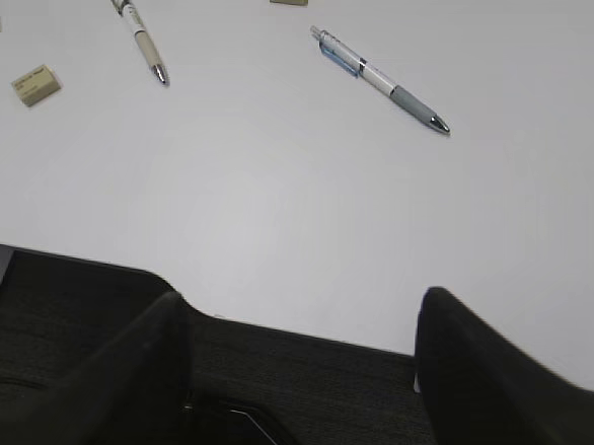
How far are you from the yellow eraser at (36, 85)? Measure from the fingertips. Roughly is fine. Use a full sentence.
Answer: The distance separating the yellow eraser at (36, 85) from the fingertips is 40 cm.
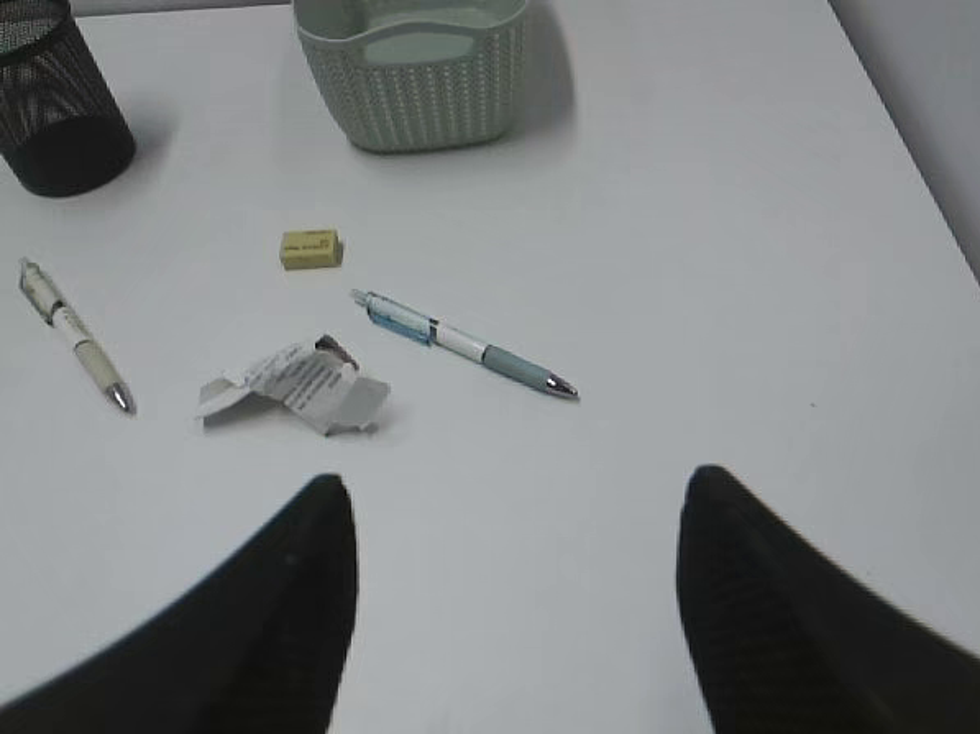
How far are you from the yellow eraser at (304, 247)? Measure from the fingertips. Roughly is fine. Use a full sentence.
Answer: The distance separating the yellow eraser at (304, 247) from the fingertips is 40 cm.
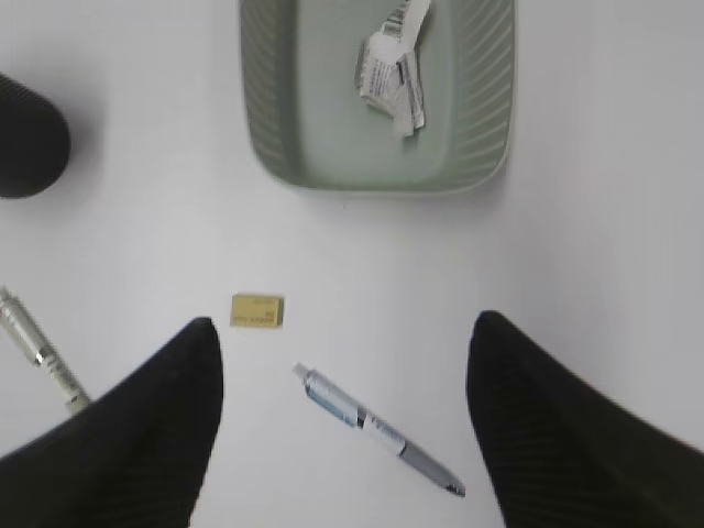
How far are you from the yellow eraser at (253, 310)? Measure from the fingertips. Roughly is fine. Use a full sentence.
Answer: The distance separating the yellow eraser at (253, 310) from the fingertips is 26 cm.
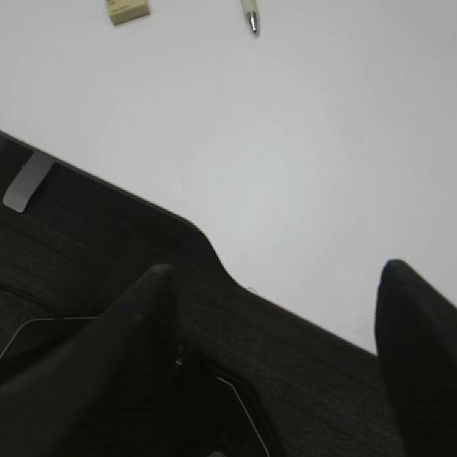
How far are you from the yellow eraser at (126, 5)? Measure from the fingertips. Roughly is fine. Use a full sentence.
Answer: The distance separating the yellow eraser at (126, 5) from the fingertips is 35 cm.
